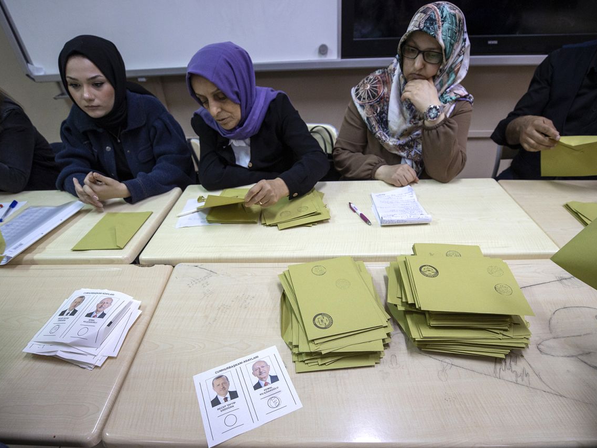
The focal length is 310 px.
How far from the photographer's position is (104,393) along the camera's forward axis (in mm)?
667

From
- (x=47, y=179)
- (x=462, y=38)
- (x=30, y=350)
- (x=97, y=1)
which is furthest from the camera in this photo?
(x=97, y=1)

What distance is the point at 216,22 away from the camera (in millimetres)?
2136

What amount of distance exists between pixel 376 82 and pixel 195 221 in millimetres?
1093

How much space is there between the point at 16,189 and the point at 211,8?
1594 millimetres

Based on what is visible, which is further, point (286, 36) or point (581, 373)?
point (286, 36)

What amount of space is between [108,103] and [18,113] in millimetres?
599

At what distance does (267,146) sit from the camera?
1.45 m

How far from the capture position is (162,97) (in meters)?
2.55

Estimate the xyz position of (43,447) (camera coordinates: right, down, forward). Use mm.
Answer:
(-802, 702, 987)

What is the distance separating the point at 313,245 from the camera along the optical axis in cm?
104

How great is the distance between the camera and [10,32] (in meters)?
2.22

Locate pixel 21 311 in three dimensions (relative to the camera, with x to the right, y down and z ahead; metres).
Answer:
(-0.78, 0.25, 0.88)

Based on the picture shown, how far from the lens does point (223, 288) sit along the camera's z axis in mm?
912

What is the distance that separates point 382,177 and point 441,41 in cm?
58

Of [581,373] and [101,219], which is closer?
[581,373]

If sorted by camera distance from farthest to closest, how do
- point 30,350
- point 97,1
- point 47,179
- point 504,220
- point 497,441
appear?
point 97,1, point 47,179, point 504,220, point 30,350, point 497,441

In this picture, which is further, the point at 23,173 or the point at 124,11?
the point at 124,11

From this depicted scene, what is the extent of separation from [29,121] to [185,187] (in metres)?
0.92

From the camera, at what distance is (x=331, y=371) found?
70 cm

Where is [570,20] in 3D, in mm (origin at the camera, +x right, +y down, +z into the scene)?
(1755, -1314, 2029)

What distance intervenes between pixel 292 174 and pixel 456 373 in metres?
0.84

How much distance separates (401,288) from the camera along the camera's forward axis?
31.8 inches
